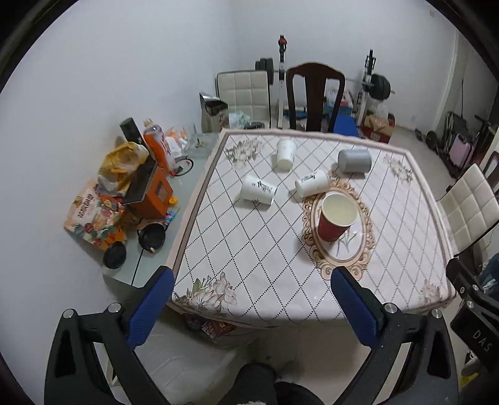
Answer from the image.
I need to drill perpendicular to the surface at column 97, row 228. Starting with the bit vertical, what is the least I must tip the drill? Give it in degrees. about 62 deg
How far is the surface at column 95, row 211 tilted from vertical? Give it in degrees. about 35 deg
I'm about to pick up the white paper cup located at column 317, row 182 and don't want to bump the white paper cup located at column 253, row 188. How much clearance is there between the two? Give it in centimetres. about 6.0 cm
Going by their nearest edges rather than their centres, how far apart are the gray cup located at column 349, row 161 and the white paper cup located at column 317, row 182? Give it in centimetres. about 10.7 cm
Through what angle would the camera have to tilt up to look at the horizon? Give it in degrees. about 52 deg
